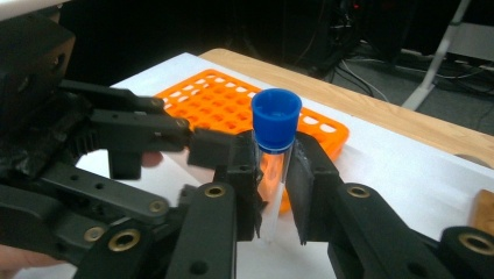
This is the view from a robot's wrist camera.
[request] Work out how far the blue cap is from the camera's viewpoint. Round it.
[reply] approximately 3 inches
